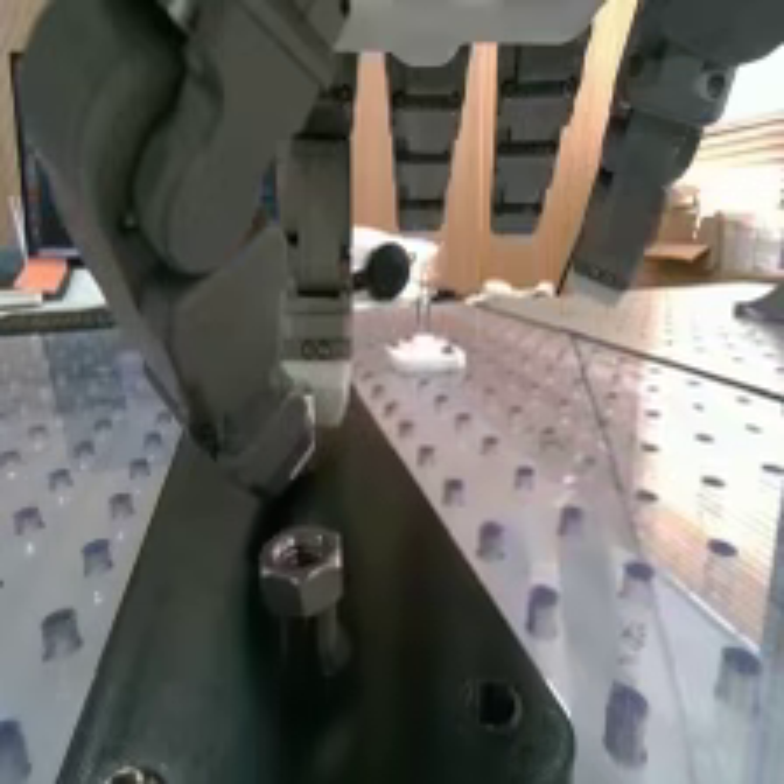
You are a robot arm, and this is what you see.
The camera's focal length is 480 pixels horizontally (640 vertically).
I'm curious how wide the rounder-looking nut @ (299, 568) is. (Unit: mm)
approx. 13mm

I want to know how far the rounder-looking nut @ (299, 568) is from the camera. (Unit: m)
approx. 0.075m

